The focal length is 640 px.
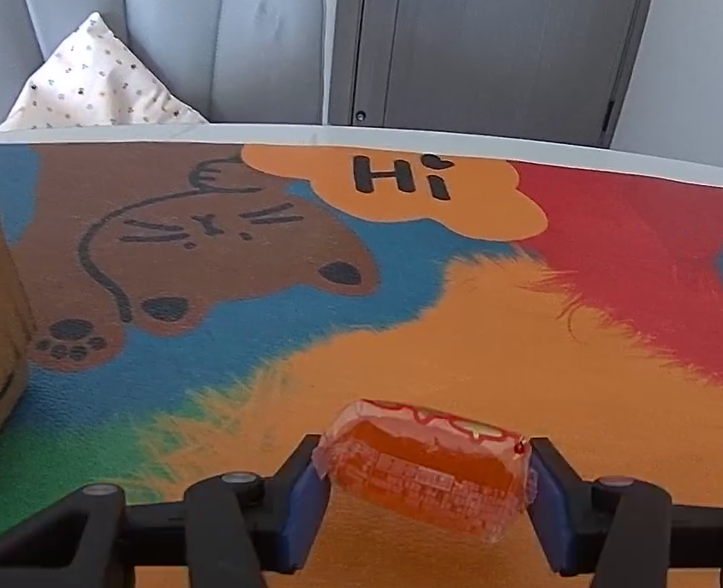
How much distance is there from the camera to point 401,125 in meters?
1.847

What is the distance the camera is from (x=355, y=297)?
253 mm

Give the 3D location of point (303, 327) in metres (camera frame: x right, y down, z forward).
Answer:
(-0.022, 0.012, 0.236)

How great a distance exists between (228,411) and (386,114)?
172.6 centimetres

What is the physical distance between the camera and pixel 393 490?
0.438 ft

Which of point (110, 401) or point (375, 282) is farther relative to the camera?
point (375, 282)

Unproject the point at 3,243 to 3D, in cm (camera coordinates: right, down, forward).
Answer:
(-10.3, -1.5, 16.2)

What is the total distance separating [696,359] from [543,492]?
15.7 cm

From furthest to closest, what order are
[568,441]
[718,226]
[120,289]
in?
[718,226] > [120,289] > [568,441]

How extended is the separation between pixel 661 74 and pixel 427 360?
5.268 ft

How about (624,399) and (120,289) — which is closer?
(624,399)

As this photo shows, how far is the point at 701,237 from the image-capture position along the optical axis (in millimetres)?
312

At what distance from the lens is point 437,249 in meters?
0.282

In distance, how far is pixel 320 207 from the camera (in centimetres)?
30.4

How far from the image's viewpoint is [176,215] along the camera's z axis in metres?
0.290

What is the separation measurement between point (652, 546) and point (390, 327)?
0.553ft

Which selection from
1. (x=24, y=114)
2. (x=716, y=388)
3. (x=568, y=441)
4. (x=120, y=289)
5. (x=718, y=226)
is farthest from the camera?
(x=24, y=114)

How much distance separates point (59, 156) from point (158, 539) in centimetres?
29.9

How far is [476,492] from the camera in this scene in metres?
0.129

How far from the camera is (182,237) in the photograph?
277mm

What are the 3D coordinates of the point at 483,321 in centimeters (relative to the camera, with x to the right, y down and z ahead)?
(4.8, 1.1, 24.6)

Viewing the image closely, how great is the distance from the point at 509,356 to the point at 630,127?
172.4cm
